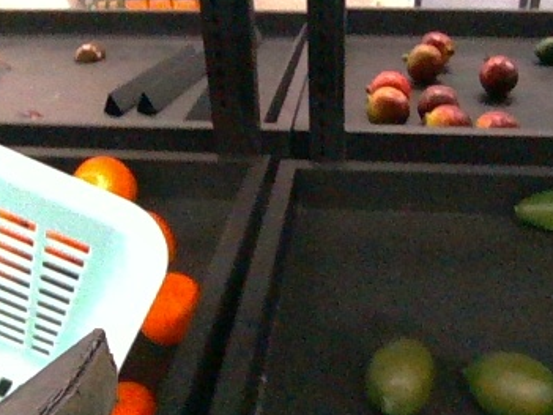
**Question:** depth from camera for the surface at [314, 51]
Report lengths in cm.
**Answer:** 82 cm

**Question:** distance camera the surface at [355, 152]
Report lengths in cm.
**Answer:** 91 cm

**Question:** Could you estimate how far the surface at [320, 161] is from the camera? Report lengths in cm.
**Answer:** 88 cm

